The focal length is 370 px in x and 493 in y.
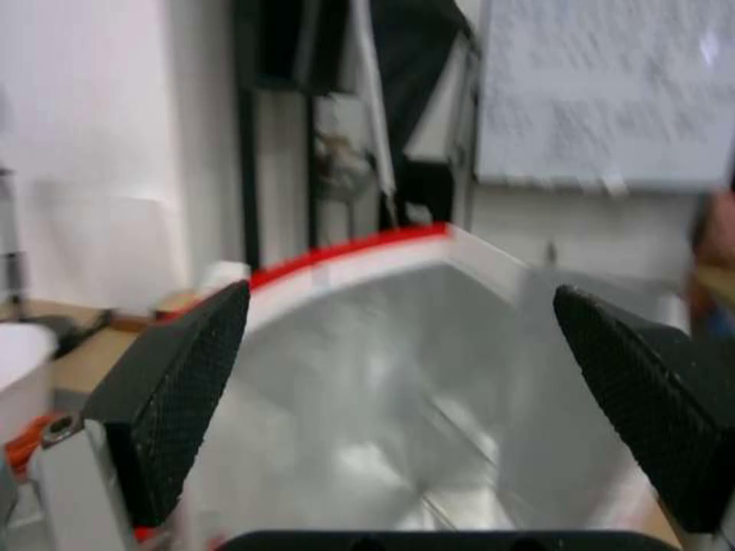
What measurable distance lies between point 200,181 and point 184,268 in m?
0.148

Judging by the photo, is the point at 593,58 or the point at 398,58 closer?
the point at 398,58

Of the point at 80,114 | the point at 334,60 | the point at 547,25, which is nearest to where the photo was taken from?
the point at 80,114

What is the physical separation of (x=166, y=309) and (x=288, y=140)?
590mm

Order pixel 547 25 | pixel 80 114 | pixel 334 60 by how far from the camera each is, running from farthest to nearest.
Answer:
pixel 547 25, pixel 334 60, pixel 80 114

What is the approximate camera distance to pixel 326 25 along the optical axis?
1046 millimetres

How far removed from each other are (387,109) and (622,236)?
86.07 inches

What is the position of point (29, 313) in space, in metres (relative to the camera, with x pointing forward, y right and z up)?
(0.823, -0.763, -0.058)

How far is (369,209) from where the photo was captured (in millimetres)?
2631

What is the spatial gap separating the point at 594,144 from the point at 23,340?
2.578 m

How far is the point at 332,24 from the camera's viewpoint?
1.081 metres

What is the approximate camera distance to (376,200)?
2615 mm

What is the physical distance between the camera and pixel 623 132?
216.5 centimetres

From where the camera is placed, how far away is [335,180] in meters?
1.843

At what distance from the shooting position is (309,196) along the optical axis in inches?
55.49

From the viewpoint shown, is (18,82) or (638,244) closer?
(18,82)

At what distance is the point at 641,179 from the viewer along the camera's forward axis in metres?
2.222

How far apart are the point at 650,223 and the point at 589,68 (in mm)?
995

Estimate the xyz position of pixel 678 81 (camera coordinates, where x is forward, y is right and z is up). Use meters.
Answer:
(2.070, 1.742, 0.835)

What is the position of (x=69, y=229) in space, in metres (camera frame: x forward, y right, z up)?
(0.792, -0.648, 0.080)

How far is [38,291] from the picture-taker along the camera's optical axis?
2.800 feet

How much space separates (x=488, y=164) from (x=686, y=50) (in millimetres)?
1125

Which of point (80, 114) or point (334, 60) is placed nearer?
point (80, 114)
